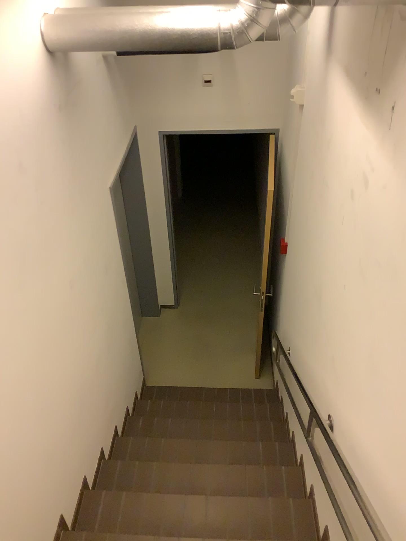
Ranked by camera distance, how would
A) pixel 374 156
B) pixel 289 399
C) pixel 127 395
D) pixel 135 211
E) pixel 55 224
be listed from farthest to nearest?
pixel 135 211 > pixel 127 395 > pixel 289 399 > pixel 55 224 > pixel 374 156

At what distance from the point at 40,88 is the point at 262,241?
2201mm

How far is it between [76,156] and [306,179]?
123 cm

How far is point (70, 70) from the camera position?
2160 mm

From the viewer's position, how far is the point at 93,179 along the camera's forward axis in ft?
8.46

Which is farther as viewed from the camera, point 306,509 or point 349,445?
point 306,509

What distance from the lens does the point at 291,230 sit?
305cm

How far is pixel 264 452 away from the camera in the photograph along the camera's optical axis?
9.27 feet

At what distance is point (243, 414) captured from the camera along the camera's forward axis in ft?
11.3

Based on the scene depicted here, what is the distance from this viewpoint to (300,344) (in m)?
2.74

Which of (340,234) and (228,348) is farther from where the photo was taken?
(228,348)

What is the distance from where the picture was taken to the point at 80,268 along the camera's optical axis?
7.64 feet

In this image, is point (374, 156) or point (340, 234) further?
point (340, 234)

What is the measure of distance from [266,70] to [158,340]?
275 cm

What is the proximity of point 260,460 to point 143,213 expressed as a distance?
2417mm

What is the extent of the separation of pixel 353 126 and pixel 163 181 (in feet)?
8.74

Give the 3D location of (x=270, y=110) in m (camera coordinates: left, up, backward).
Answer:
(-0.54, 1.23, -3.56)

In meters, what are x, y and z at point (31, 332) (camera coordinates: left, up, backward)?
(0.65, -0.26, -1.73)

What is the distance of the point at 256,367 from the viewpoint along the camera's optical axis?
4.32 meters

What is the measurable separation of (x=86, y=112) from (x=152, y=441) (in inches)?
83.1

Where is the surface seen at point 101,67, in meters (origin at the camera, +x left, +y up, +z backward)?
(0.60, 1.18, -2.70)

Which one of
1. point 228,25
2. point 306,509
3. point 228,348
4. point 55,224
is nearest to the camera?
point 228,25

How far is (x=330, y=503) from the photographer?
1.84 meters
